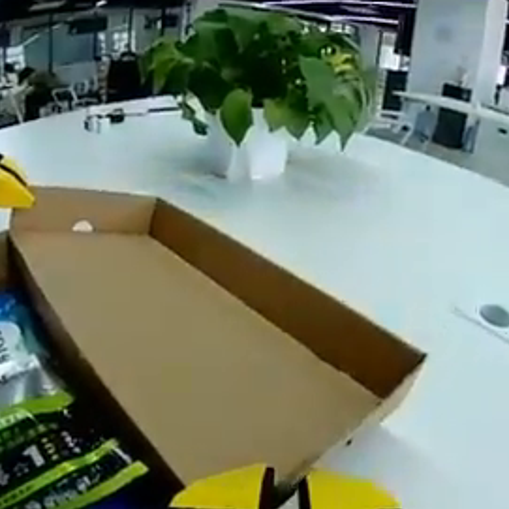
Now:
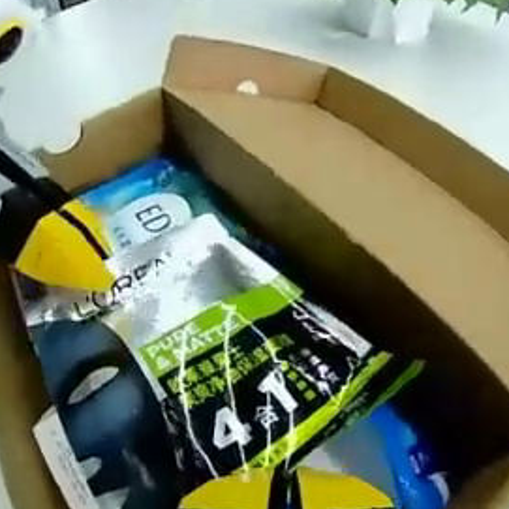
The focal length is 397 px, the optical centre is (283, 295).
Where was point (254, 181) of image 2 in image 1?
[46, 311]
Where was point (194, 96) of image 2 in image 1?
[27, 240]
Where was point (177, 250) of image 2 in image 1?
out of view
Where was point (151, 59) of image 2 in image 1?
hidden
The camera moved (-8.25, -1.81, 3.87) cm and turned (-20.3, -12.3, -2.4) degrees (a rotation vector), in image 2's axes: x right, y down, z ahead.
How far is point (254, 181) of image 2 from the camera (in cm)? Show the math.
In image 1: (46, 311)
Lens distortion: too large to triangulate
Depth by eye ≈ 18.9 cm
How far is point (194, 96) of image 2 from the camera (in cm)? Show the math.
In image 1: (27, 240)
Lens distortion: too large to triangulate
Depth by eye ≈ 23.7 cm
